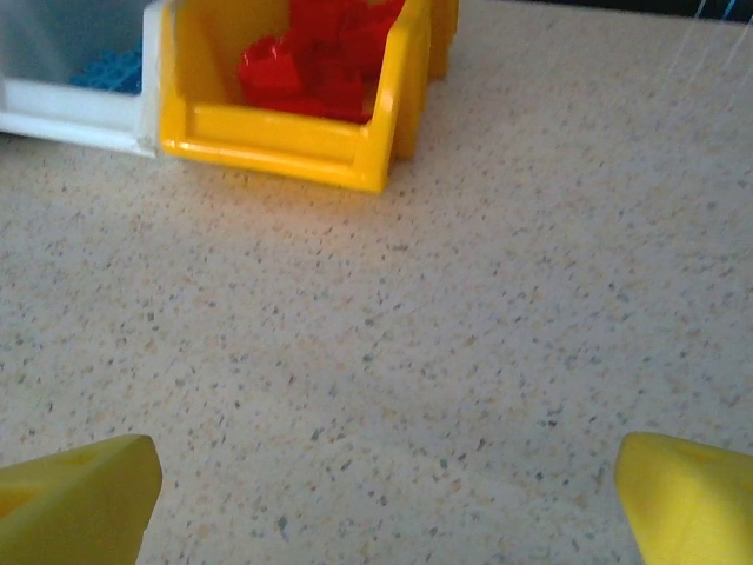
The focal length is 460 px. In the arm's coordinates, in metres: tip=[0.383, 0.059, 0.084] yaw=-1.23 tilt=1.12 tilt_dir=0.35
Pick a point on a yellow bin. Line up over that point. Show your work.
Yellow bin: at (207, 124)
Spot straight below the gripper: (393, 530)
Error right in the picture ≈ -0.086 m
Error up in the picture ≈ 0.173 m
Picture right, in the arm's axes = (cos(yaw), sin(yaw)) = (cos(-1.23), sin(-1.23)) = (0.334, -0.942)
Picture up, in the arm's axes = (-sin(yaw), cos(yaw)) = (0.942, 0.334)
Move = error right · picture right + error up · picture up = -0.086 · (0.334, -0.942) + 0.173 · (0.942, 0.334) = (0.134, 0.139) m
Target = tip + move = (0.383, 0.059) + (0.134, 0.139) = (0.517, 0.198) m
Distance to move = √(0.134² + 0.139²) = 0.193 m
Already lined up (within 0.02 m)? 0.193 ≥ 0.02, so no
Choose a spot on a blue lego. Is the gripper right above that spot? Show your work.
Blue lego: at (115, 71)
Spot straight below the gripper: (393, 530)
Error right in the picture ≈ -0.174 m
Error up in the picture ≈ 0.264 m
Picture right, in the arm's axes = (cos(yaw), sin(yaw)) = (cos(-1.23), sin(-1.23)) = (0.334, -0.942)
Picture up, in the arm's axes = (-sin(yaw), cos(yaw)) = (0.942, 0.334)
Move = error right · picture right + error up · picture up = -0.174 · (0.334, -0.942) + 0.264 · (0.942, 0.334) = (0.191, 0.252) m
Target = tip + move = (0.383, 0.059) + (0.191, 0.252) = (0.574, 0.311) m
Distance to move = √(0.191² + 0.252²) = 0.316 m
Lined up (within 0.02 m)? 0.316 ≥ 0.02, so no
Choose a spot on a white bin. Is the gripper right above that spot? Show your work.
White bin: at (51, 38)
Spot straight below the gripper: (393, 530)
Error right in the picture ≈ -0.193 m
Error up in the picture ≈ 0.251 m
Picture right, in the arm's axes = (cos(yaw), sin(yaw)) = (cos(-1.23), sin(-1.23)) = (0.334, -0.942)
Picture up, in the arm's axes = (-sin(yaw), cos(yaw)) = (0.942, 0.334)
Move = error right · picture right + error up · picture up = -0.193 · (0.334, -0.942) + 0.251 · (0.942, 0.334) = (0.172, 0.266) m
Target = tip + move = (0.383, 0.059) + (0.172, 0.266) = (0.555, 0.325) m
Distance to move = √(0.172² + 0.266²) = 0.317 m
Lined up (within 0.02 m)? 0.317 ≥ 0.02, so no
